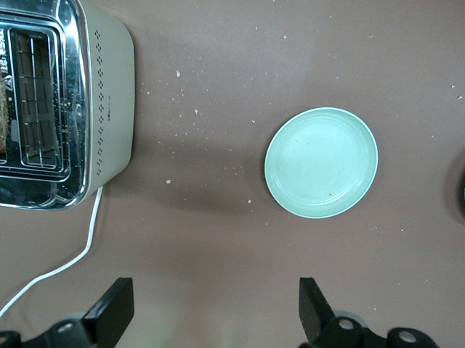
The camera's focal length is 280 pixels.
As the camera sees it, are both 'the gripper isn't right of the toaster' and 'the toaster isn't left of the gripper' true?
A: yes B: no
Answer:
B
If the photo were flipped horizontally, which side would the toaster be on, left or right?
A: right B: left
Answer:
A
